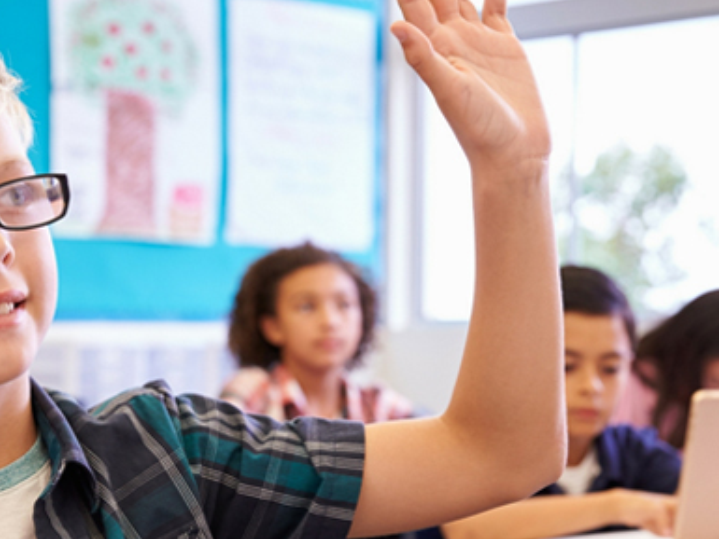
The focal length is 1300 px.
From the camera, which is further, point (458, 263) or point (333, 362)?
point (458, 263)

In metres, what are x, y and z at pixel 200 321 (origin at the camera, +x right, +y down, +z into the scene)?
(-0.70, 0.23, 5.76)

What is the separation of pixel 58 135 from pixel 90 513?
445 cm

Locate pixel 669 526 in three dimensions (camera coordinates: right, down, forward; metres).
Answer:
(0.50, 0.42, 2.17)

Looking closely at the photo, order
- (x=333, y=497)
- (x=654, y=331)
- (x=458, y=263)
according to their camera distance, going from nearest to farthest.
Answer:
(x=333, y=497), (x=654, y=331), (x=458, y=263)

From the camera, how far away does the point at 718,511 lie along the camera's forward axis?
200cm

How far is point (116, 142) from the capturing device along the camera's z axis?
5.46 meters

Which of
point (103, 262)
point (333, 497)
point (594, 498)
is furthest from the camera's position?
point (103, 262)

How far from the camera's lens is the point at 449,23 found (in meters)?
1.02

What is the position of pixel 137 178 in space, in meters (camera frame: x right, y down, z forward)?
(-0.95, -0.39, 5.52)

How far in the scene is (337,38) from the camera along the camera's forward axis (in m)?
6.27

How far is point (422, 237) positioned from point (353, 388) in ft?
10.00

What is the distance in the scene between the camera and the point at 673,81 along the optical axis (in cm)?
590

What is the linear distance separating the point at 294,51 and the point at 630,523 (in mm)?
4194

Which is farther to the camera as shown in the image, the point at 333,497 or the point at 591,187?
the point at 591,187

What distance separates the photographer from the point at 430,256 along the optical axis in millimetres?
6642

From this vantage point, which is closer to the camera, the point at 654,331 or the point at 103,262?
the point at 654,331

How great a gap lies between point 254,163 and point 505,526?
3.95 meters

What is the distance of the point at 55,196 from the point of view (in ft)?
3.25

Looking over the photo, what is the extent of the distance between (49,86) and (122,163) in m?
0.45

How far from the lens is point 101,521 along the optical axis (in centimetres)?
101

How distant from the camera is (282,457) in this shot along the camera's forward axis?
1.06 meters

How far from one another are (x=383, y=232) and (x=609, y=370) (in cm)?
399
